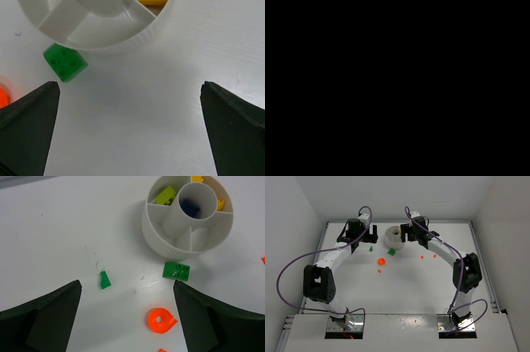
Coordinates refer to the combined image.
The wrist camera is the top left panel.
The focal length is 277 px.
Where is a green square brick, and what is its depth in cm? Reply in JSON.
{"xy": [66, 63], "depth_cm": 30.9}
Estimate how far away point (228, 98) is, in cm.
11.5
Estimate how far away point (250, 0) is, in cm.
31.0
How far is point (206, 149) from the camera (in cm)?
29.8
